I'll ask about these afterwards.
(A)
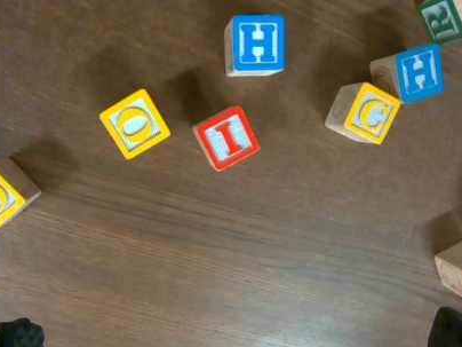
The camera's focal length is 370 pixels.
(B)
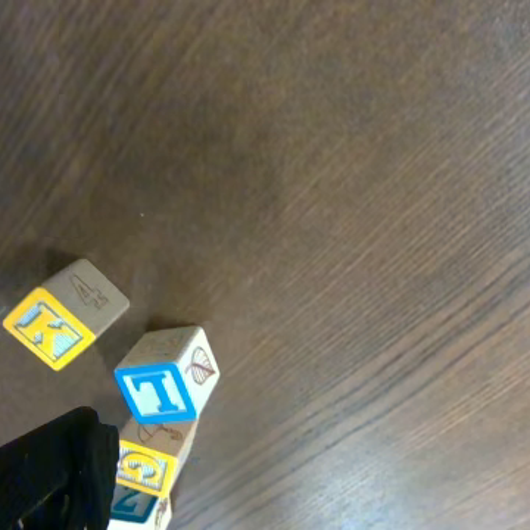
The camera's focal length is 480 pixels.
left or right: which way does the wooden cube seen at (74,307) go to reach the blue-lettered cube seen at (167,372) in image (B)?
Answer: right
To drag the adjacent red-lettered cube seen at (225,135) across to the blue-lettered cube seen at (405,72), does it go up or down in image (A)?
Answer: up
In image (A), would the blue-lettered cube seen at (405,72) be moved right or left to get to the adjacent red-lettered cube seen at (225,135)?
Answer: left
